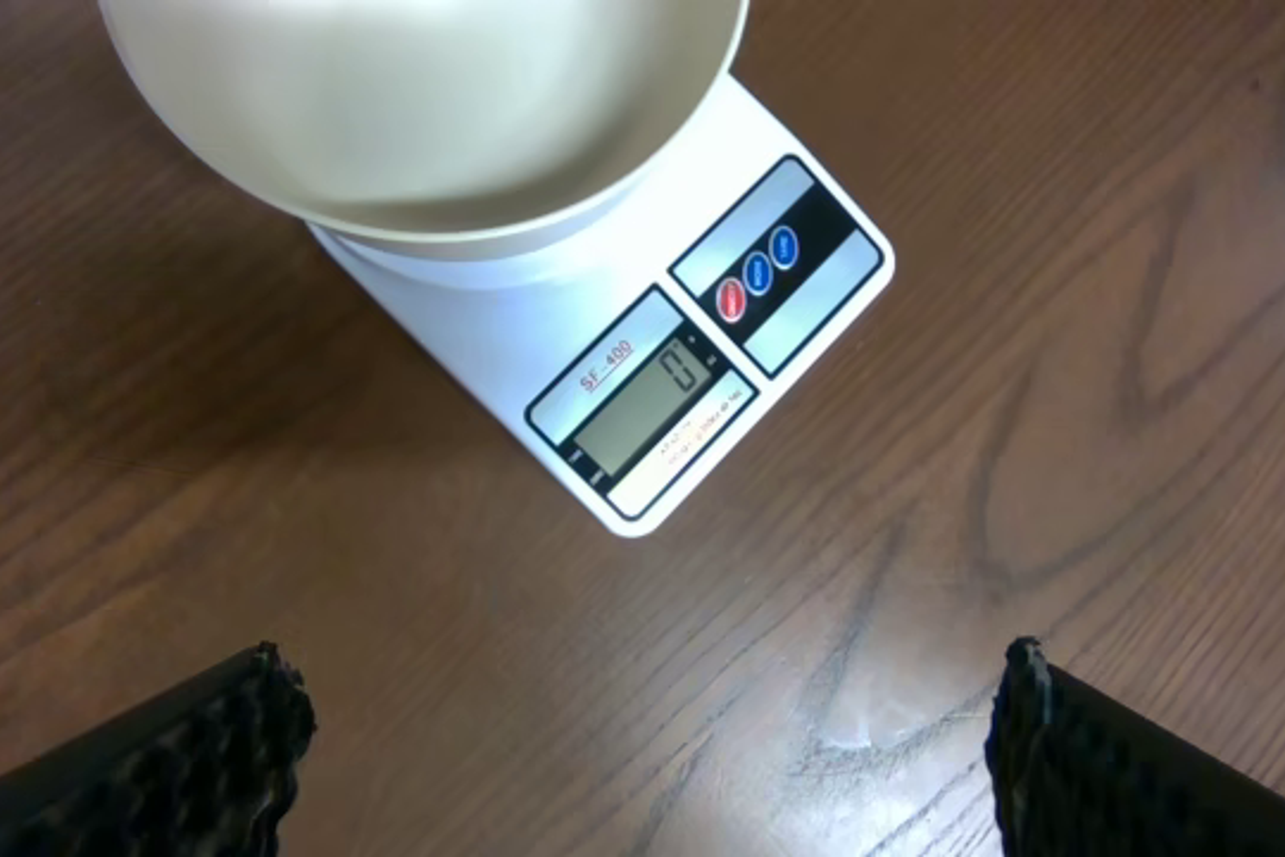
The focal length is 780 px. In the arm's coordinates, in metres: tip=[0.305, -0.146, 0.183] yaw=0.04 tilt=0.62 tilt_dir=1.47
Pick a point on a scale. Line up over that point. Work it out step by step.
Scale: at (631, 336)
Where the gripper would land: (601, 604)
Offset right in the image ≈ 0.008 m
Offset up in the image ≈ 0.094 m
Image right, in the arm's axes = (cos(yaw), sin(yaw)) = (cos(0.04), sin(0.04)) = (0.999, 0.040)
Image up, in the arm's axes = (-sin(yaw), cos(yaw)) = (-0.040, 0.999)
Move = offset right × image right + offset up × image up = 0.008 × (0.999, 0.040) + 0.094 × (-0.040, 0.999) = (0.004, 0.094) m
Target = tip + move = (0.305, -0.146) + (0.004, 0.094) = (0.309, -0.052) m
Length of the move = √(0.004² + 0.094²) = 0.094 m
Lined up before the move (within 0.02 m)? 0.094 ≥ 0.02, so no
